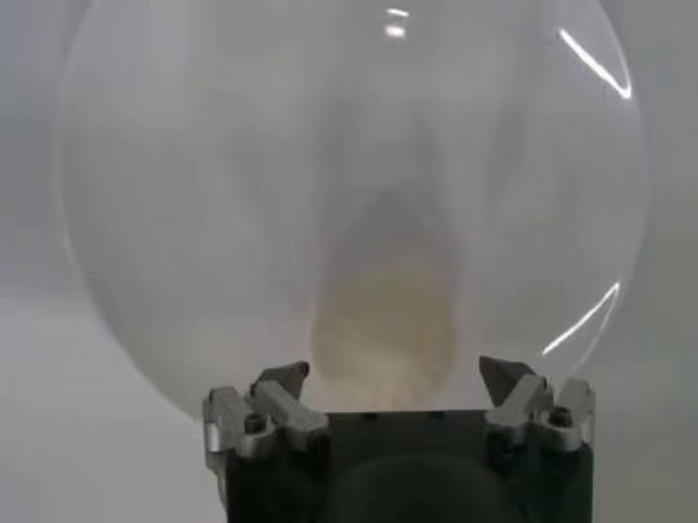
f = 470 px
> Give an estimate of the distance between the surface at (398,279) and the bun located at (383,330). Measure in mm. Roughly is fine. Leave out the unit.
31
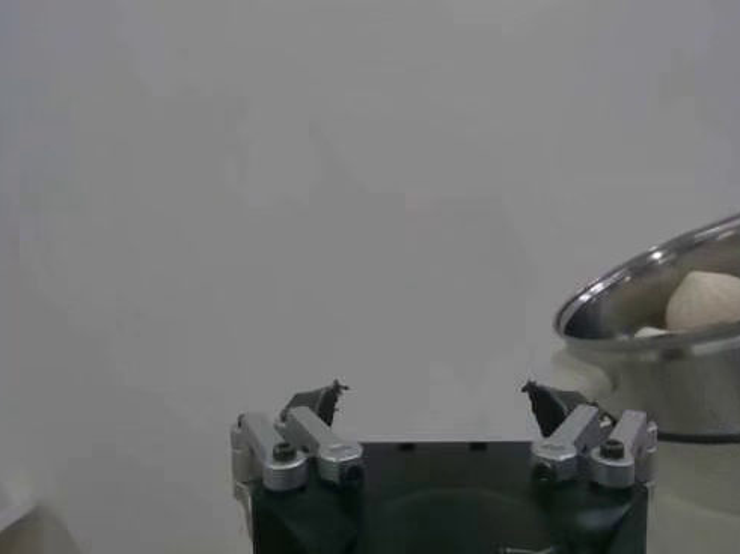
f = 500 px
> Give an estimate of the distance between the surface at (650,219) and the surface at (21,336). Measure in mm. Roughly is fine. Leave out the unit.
856
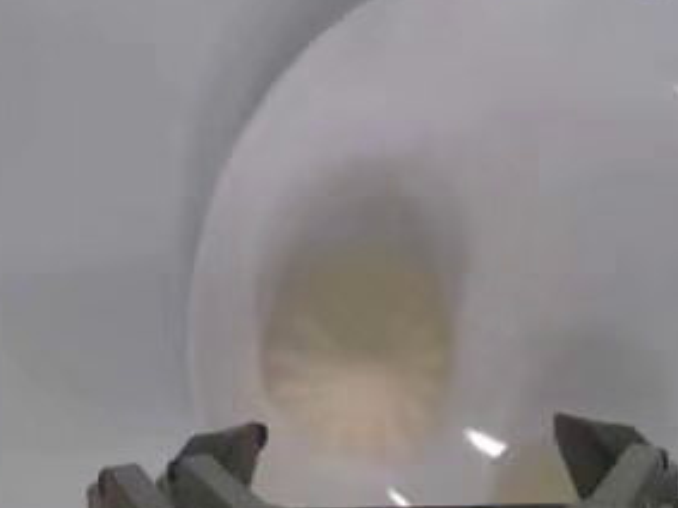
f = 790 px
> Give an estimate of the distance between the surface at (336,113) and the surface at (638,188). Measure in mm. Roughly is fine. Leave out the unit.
134
